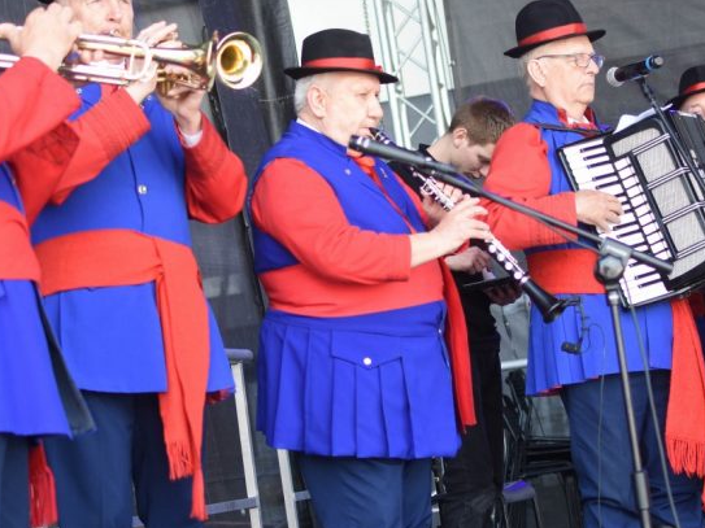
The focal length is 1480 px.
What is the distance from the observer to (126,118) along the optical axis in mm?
2967

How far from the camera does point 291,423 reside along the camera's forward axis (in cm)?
370

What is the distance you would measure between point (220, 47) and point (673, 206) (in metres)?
1.21

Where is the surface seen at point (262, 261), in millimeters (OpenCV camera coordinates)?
(-231, -7, 3830)

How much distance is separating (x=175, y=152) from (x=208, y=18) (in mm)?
1770

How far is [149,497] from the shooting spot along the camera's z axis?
130 inches

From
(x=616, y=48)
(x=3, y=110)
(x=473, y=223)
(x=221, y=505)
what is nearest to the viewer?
(x=3, y=110)

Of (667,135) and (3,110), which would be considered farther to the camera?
(667,135)

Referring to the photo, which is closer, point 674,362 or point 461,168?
point 674,362

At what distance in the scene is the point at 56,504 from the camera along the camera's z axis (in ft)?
10.00

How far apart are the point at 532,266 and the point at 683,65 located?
12.2 feet

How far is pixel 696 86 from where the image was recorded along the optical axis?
533 centimetres

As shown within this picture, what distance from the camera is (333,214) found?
363 cm

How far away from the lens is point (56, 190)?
2968 mm

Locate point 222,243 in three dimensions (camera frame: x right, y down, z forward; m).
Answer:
(-0.44, -0.07, 5.02)

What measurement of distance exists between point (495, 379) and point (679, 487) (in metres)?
0.90

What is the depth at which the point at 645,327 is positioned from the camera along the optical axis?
3719 millimetres

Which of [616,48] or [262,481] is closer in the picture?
[262,481]

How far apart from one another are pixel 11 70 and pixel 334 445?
55.6 inches

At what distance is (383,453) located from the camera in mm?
3641

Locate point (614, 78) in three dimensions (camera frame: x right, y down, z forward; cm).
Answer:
(63, -45, 360)

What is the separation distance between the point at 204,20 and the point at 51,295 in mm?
2096

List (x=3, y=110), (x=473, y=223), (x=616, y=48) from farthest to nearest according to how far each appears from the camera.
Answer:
(x=616, y=48)
(x=473, y=223)
(x=3, y=110)
